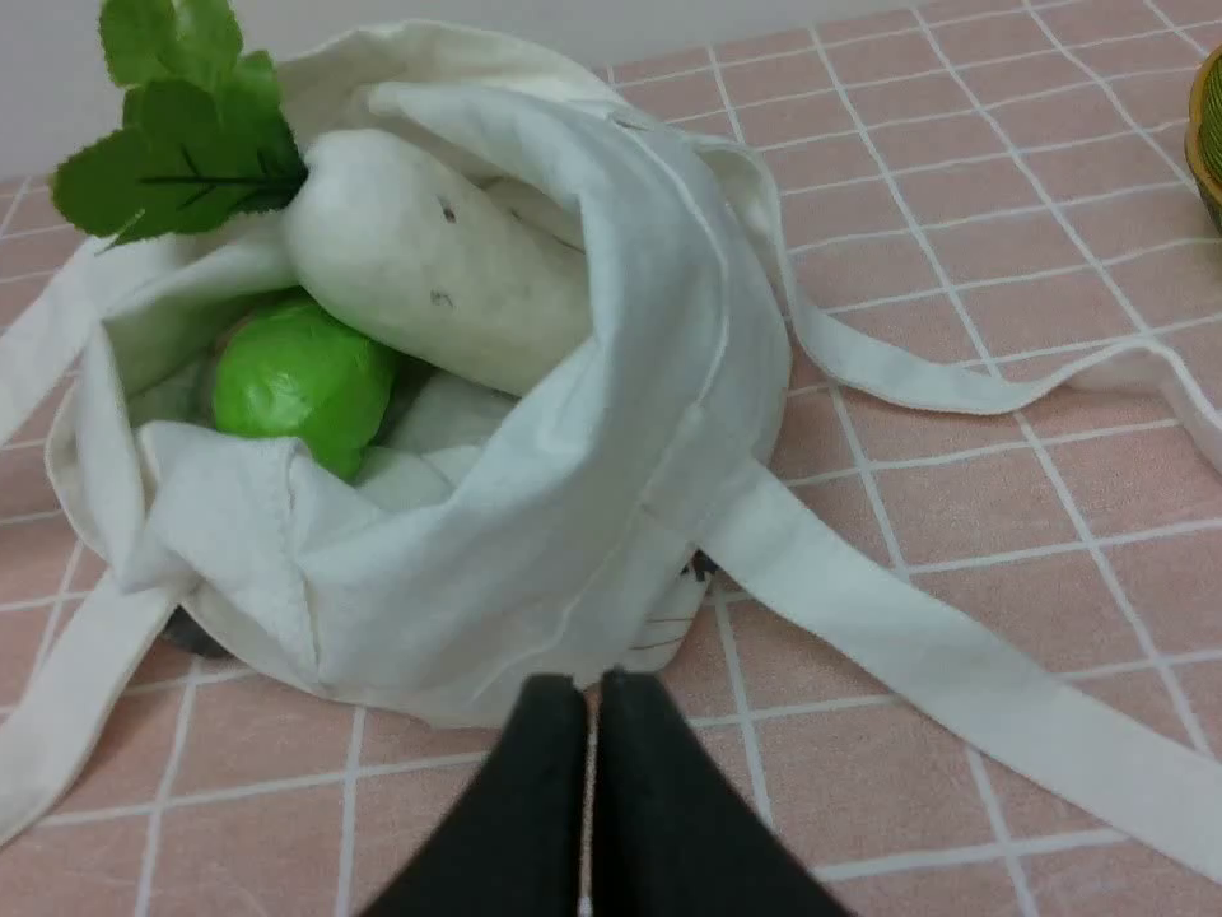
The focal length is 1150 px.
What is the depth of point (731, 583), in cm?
30.3
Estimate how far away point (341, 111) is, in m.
0.332
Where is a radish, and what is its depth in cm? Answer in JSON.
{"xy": [435, 260], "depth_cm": 30.5}
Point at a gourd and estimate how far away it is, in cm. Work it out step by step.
Pixel: (302, 380)
Opposite edges: (222, 348), (386, 411)
Size in pixels = sqrt((386 - 222)**2 + (411 - 348)**2) = 176 px
Physical size ~ 4.8 cm
Distance = focal length * physical size / size in pixels = 1150 * 4.8 / 176 = 31.4 cm
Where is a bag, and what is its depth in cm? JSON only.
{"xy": [536, 536], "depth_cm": 22.9}
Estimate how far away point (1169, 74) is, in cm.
48.0
